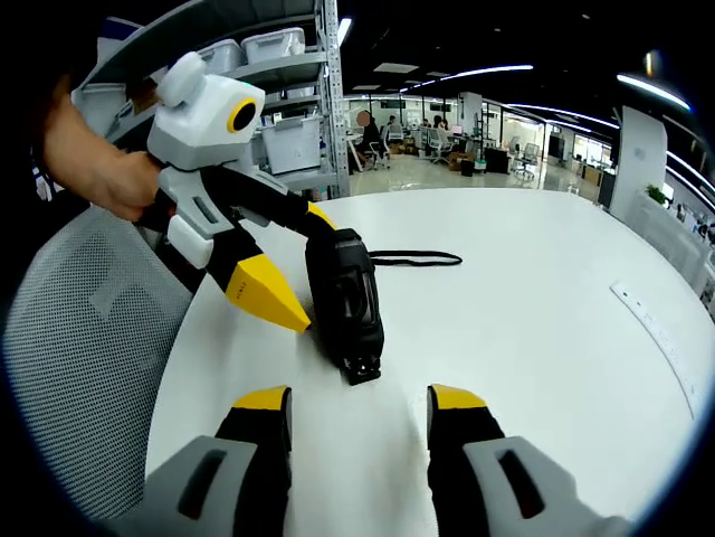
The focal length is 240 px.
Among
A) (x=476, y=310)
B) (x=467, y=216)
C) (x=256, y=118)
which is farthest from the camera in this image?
(x=467, y=216)

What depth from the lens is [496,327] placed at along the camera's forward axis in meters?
0.191

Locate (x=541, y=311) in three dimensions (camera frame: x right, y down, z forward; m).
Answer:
(0.190, 0.037, 0.196)

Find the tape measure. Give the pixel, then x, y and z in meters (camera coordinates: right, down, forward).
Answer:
(350, 293), at (-0.008, 0.011, 0.150)

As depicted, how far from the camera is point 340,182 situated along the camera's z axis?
918 millimetres

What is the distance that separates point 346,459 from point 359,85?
6.743m

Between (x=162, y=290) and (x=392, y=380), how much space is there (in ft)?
0.957

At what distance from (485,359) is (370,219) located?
0.297 m

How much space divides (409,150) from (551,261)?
19.714ft

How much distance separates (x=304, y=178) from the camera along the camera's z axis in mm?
915

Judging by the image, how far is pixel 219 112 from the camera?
0.321 feet

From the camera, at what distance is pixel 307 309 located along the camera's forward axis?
0.231 metres

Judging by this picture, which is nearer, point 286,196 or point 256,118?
point 256,118

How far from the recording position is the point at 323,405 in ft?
0.487

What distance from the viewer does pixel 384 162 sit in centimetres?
424.9

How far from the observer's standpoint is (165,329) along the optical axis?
21.0cm

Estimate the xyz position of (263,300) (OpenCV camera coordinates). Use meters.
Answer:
(-0.050, 0.012, 0.112)

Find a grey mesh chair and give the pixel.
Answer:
[78, 336]

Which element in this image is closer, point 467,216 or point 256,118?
point 256,118
